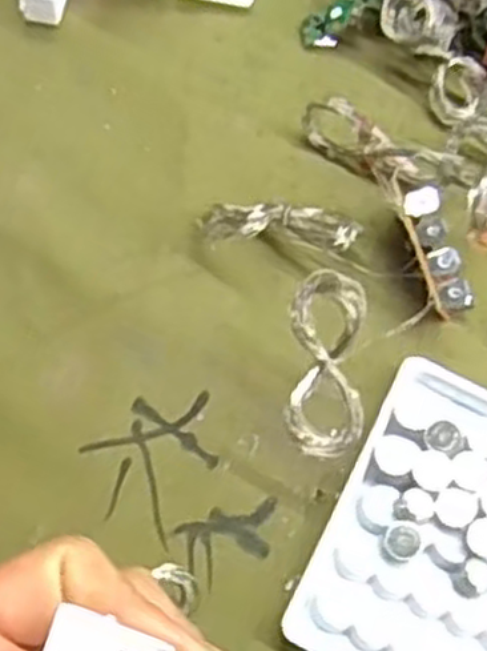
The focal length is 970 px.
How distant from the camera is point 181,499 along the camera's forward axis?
0.282 metres

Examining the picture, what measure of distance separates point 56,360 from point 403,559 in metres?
0.119

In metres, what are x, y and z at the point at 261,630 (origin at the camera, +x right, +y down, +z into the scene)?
(0.005, 0.087, 0.273)

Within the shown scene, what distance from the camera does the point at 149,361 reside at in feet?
0.968

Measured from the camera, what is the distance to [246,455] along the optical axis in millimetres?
288

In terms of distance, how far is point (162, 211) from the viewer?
31.2cm

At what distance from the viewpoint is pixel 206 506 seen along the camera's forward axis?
282 millimetres

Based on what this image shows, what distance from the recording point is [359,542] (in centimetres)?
27.9

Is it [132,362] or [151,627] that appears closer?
[151,627]

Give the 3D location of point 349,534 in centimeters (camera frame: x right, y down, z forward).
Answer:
(3.1, 6.1, 27.9)

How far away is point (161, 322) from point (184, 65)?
0.308 feet

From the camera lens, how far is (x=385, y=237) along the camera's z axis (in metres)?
0.316

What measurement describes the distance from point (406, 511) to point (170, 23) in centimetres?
18.4

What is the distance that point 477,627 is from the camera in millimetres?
275

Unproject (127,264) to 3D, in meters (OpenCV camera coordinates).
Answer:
(-0.037, -0.019, 0.304)

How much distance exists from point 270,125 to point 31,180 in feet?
0.266

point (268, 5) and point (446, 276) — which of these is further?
point (268, 5)

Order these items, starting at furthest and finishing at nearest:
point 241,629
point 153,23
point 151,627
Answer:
point 153,23
point 241,629
point 151,627

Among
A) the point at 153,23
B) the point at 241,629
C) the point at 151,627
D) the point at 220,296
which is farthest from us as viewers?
the point at 153,23

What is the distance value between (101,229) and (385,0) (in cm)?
12.3

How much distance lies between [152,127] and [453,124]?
0.332ft

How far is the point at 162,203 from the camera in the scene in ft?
1.027
